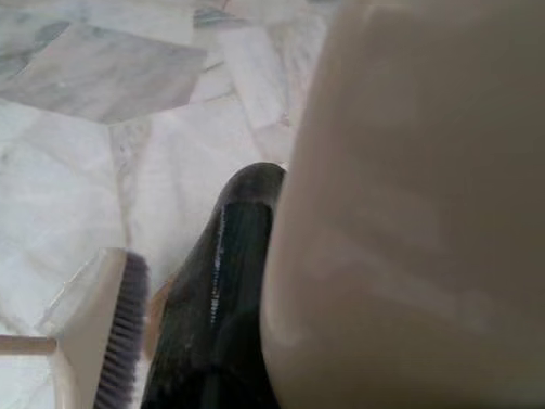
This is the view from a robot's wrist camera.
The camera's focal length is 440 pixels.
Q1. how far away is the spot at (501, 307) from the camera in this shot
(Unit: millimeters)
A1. Looks like 61 millimeters.

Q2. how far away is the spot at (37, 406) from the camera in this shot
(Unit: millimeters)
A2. Looks like 683 millimeters.

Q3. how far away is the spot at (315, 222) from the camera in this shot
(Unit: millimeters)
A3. Looks like 66 millimeters.

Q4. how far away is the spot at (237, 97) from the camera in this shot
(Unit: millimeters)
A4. Looks like 1009 millimeters.

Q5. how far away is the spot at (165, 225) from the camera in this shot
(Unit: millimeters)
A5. Looks like 844 millimeters.

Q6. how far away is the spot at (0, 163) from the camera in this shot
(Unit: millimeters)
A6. Looks like 915 millimeters.

